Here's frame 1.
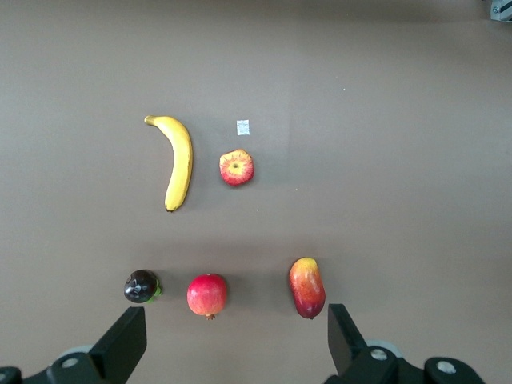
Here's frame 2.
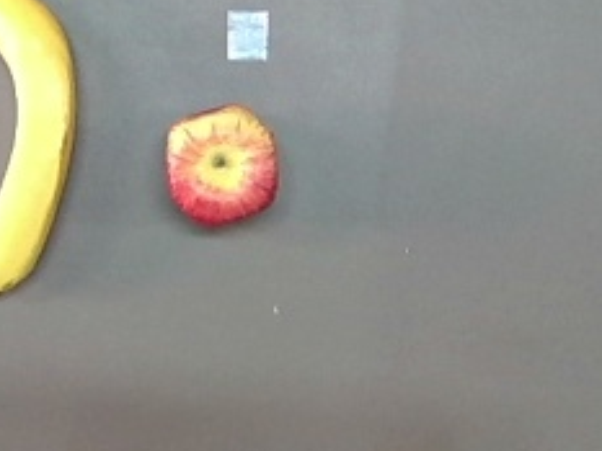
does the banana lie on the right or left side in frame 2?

left

